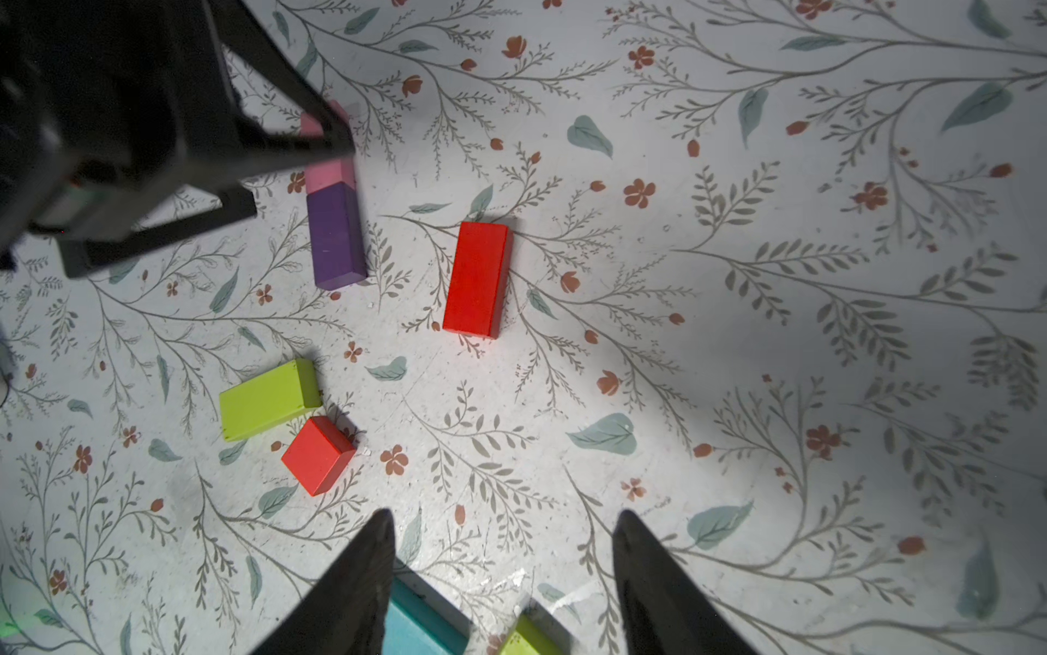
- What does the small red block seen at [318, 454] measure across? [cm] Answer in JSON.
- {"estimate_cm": 3.3}
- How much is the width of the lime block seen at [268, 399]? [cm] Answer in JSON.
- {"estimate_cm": 3.2}
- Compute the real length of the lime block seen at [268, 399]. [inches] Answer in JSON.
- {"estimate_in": 2.5}
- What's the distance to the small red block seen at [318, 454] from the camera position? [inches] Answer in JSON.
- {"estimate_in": 8.3}
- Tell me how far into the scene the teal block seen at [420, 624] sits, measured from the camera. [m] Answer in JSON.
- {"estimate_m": 0.184}
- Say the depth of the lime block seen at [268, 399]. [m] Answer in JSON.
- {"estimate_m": 0.224}
